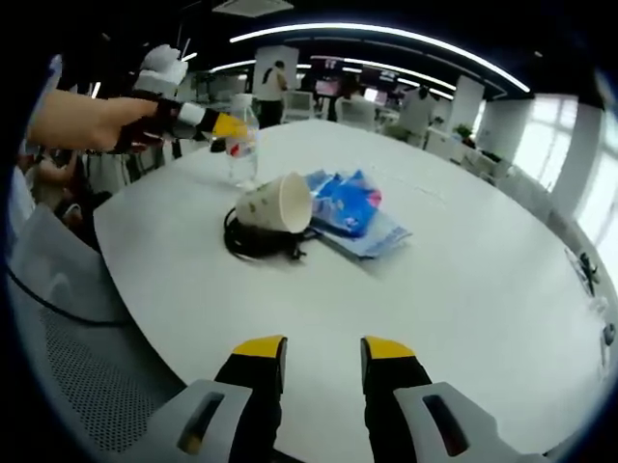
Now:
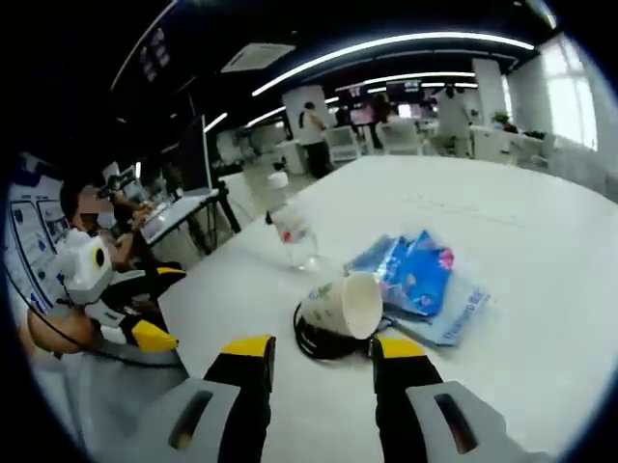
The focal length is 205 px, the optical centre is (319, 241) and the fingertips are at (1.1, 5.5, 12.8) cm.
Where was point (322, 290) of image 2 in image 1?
[260, 187]
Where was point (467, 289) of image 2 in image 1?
[391, 224]
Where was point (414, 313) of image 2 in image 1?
[340, 229]
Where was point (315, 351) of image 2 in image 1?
[240, 248]
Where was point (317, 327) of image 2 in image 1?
[247, 226]
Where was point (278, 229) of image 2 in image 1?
[228, 144]
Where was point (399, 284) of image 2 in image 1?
[329, 198]
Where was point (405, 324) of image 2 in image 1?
[329, 236]
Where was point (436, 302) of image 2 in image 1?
[361, 224]
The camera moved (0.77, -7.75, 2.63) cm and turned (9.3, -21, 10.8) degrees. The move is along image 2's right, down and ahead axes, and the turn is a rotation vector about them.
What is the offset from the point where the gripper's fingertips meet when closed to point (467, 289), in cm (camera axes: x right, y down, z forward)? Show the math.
In image 1: (391, 224)
Lens distortion: too large to triangulate
Depth ≈ 22.0 cm
Right of the camera ≈ 20.3 cm
Down from the camera ≈ 6.7 cm
Offset = (right, down, depth) − fingertips = (20.3, 6.7, 22.0) − (1.1, 5.5, 12.8) = (19.2, 1.2, 9.2) cm
Would closing now pinch that exact spot? no
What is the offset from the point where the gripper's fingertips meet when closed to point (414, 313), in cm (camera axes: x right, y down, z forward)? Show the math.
In image 1: (340, 229)
Lens distortion: too large to triangulate
Depth ≈ 22.6 cm
Right of the camera ≈ 12.0 cm
Down from the camera ≈ 9.2 cm
Offset = (right, down, depth) − fingertips = (12.0, 9.2, 22.6) − (1.1, 5.5, 12.8) = (10.9, 3.7, 9.8) cm
Would closing now pinch that exact spot? no
